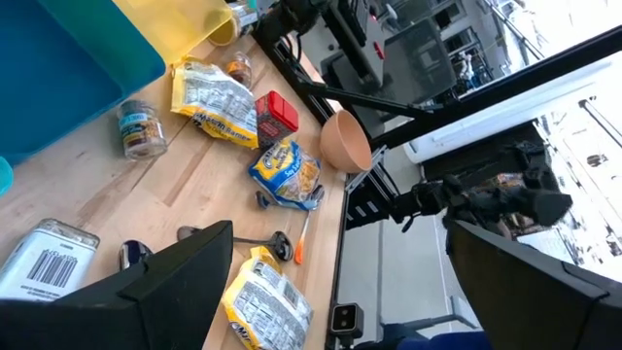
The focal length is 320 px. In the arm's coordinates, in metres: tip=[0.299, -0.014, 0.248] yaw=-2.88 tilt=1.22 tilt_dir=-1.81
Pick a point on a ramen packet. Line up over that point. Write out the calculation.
Ramen packet: pixel (212, 98)
Spot straight below the gripper: (53, 324)
Offset right in the image ≈ 0.052 m
Offset up in the image ≈ 0.276 m
Image right, in the arm's axes = (cos(yaw), sin(yaw)) = (cos(-2.88), sin(-2.88)) = (-0.966, -0.259)
Image up, in the arm's axes = (-sin(yaw), cos(yaw)) = (0.259, -0.966)
Move = offset right × image right + offset up × image up = 0.052 × (-0.966, -0.259) + 0.276 × (0.259, -0.966) = (0.021, -0.280) m
Goal = tip + move = (0.299, -0.014) + (0.021, -0.280) = (0.320, -0.294) m
Distance to move = √(0.021² + (-0.280)²) = 0.281 m
Lined up to begin with (within 0.02 m)? 0.281 ≥ 0.02, so no
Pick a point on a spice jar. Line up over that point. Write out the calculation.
Spice jar: pixel (143, 139)
Spot straight below the gripper: (53, 324)
Offset right in the image ≈ -0.002 m
Offset up in the image ≈ 0.170 m
Image right, in the arm's axes = (cos(yaw), sin(yaw)) = (cos(-2.88), sin(-2.88)) = (-0.966, -0.259)
Image up, in the arm's axes = (-sin(yaw), cos(yaw)) = (0.259, -0.966)
Move = offset right × image right + offset up × image up = -0.002 × (-0.966, -0.259) + 0.170 × (0.259, -0.966) = (0.046, -0.164) m
Goal = tip + move = (0.299, -0.014) + (0.046, -0.164) = (0.345, -0.178) m
Distance to move = √(0.046² + (-0.164)²) = 0.170 m
Lined up to begin with (within 0.02 m)? 0.170 ≥ 0.02, so no
